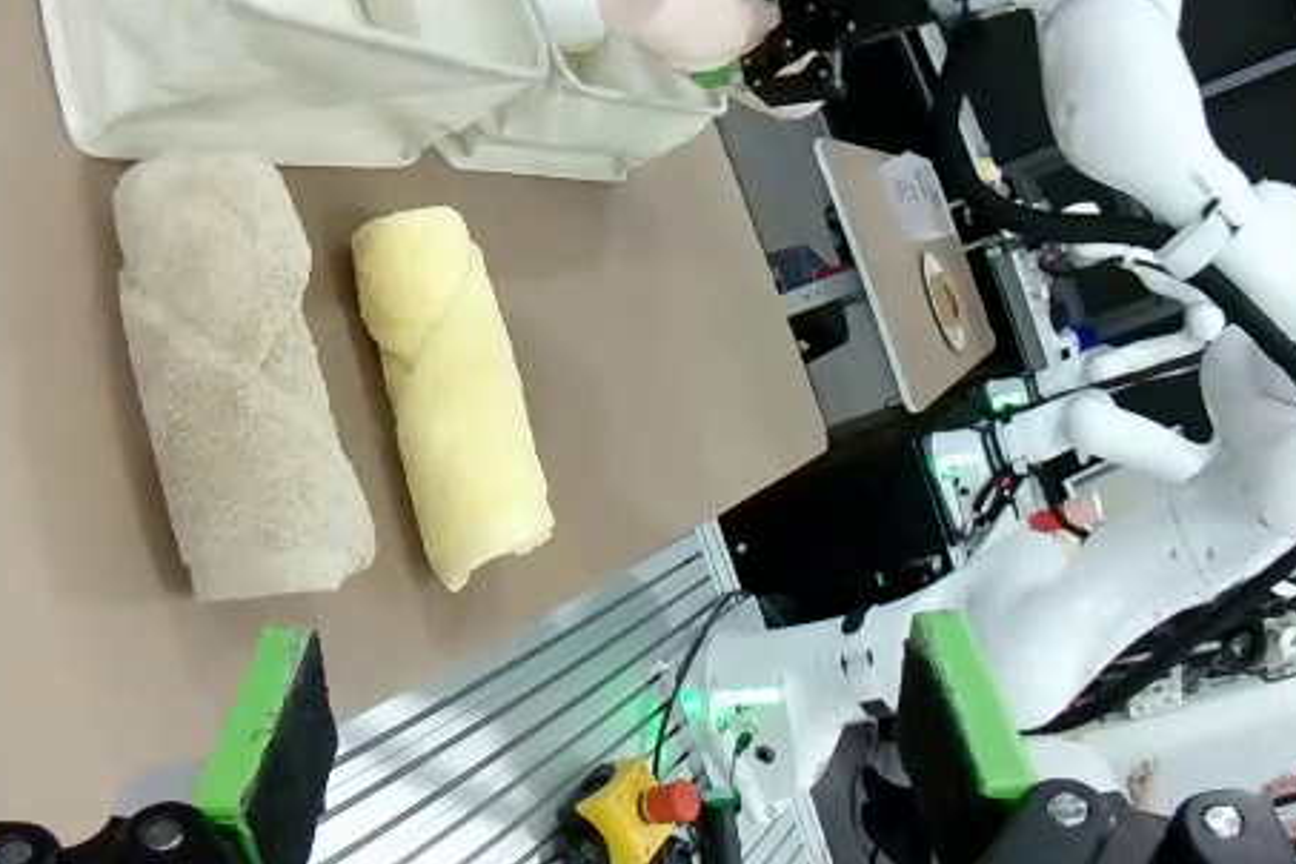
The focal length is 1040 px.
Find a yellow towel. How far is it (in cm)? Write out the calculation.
Pixel: (421, 281)
Edges: (405, 214), (497, 557)
Size in the image = sqrt((497 - 405)^2 + (557 - 214)^2) = 355 px
True size ≈ 20.4 cm
Distance = focal length * true size / size in the image = 1040 * 20.4 / 355 = 59.8 cm
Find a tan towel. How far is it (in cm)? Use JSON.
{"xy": [264, 496], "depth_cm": 42.2}
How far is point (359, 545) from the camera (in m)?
0.449
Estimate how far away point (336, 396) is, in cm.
58.0
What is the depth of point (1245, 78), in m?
3.677
